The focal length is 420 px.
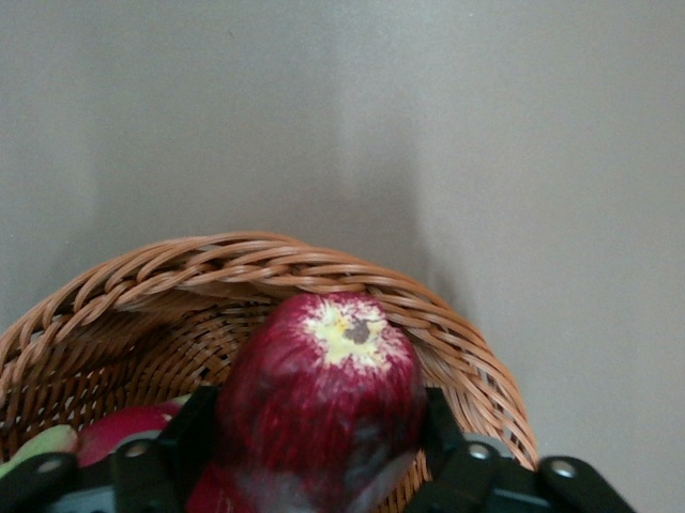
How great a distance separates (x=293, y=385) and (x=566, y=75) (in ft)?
0.633

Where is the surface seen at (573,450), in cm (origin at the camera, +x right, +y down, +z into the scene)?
(13.5, 11.3, 24.4)

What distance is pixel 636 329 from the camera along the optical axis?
231 mm

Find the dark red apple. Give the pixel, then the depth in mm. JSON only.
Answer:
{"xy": [322, 386], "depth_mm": 117}

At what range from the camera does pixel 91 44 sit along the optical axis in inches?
7.08

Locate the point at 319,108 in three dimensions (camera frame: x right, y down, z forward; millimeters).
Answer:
(-12, -71, 193)

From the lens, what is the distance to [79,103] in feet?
0.605

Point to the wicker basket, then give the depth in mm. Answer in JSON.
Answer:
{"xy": [322, 268], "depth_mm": 141}

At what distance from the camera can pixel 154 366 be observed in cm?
19.8

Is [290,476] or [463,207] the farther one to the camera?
[463,207]

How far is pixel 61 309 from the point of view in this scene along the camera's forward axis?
0.134 meters

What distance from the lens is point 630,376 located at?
0.237 m

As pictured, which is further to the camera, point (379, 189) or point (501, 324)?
point (501, 324)

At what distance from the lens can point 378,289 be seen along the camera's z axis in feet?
0.480

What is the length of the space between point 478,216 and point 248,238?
0.123 metres

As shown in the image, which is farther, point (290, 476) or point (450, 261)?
point (450, 261)

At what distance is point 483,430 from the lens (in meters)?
0.171

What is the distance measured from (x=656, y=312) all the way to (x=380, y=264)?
6.28 inches
